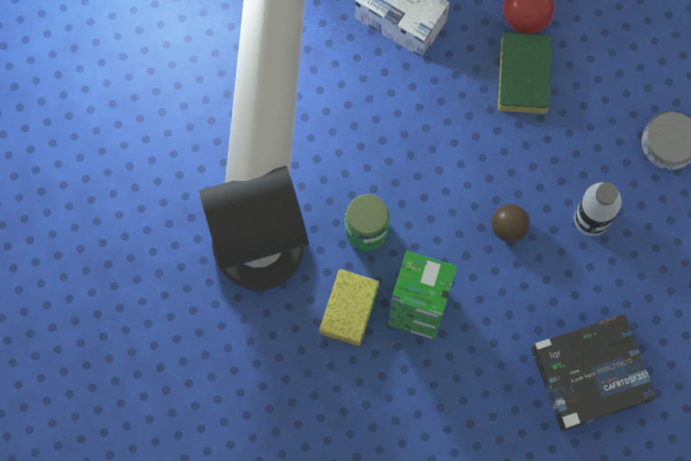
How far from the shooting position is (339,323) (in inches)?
94.60

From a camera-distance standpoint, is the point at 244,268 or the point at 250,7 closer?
the point at 250,7

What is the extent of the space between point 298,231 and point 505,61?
627 millimetres

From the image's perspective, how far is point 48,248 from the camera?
247.1cm

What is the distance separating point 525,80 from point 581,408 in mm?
500

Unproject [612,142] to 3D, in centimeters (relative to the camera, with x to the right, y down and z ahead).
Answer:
(40.3, -13.3, 250.5)

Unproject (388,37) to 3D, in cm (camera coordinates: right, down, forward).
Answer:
(6.6, -29.6, 253.9)

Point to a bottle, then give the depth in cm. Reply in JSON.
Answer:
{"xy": [597, 209], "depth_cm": 235.5}

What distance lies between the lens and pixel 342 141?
2.507 m

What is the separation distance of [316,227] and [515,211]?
0.973 feet

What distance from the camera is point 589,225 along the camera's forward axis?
7.926ft

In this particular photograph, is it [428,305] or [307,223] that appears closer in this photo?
[428,305]

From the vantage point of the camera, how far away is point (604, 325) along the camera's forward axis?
238.9cm

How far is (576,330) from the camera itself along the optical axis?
2387 mm

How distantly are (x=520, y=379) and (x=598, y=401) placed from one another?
12.3 cm

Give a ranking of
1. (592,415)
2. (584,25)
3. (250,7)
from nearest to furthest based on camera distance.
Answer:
(250,7)
(592,415)
(584,25)

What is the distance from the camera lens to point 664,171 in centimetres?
249.4

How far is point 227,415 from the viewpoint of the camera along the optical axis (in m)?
2.413

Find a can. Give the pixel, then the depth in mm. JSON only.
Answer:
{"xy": [668, 140], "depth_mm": 2469}
